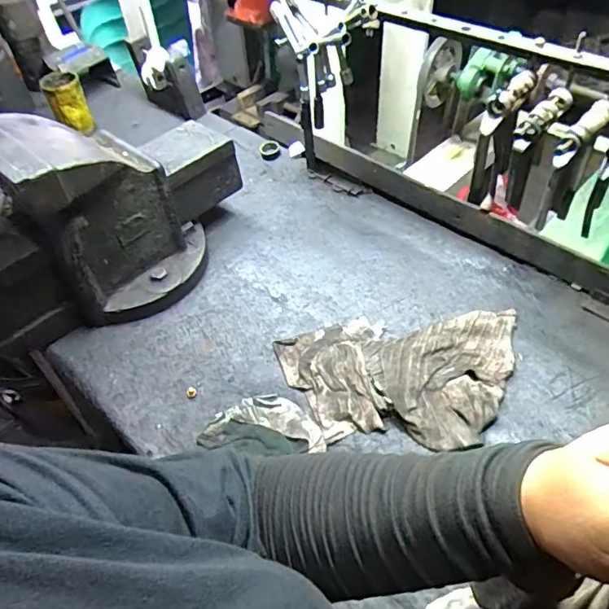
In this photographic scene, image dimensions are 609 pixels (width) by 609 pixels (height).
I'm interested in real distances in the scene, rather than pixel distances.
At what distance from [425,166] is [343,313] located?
53.9 cm

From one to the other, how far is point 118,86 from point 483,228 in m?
0.996

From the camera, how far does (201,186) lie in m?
0.816

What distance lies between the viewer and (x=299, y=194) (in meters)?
0.966

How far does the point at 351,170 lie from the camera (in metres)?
0.948

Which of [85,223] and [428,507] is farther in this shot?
[85,223]

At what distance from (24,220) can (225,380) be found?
1.164 feet

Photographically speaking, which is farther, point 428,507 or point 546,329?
point 546,329

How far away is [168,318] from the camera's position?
0.770 m

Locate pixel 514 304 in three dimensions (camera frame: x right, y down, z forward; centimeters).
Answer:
(30.4, 0.1, 74.0)

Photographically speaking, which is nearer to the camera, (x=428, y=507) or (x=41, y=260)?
(x=428, y=507)

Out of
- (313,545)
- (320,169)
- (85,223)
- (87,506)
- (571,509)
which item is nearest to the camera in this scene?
(571,509)

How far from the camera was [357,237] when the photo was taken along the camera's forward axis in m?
0.873

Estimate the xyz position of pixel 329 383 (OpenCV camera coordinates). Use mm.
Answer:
(32, 102, 660)

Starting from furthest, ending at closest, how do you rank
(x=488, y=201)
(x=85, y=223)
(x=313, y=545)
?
1. (x=488, y=201)
2. (x=85, y=223)
3. (x=313, y=545)

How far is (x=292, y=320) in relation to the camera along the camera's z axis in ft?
2.496

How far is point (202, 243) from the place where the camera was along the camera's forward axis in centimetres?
84.9

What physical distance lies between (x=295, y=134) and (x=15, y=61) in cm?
81.5

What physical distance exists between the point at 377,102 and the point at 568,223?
0.625m

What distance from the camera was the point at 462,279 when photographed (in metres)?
0.788

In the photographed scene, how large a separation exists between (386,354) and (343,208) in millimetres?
352

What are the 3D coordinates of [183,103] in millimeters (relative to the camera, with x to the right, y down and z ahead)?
(-267, -442, 1126)

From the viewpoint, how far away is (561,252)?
0.749 meters
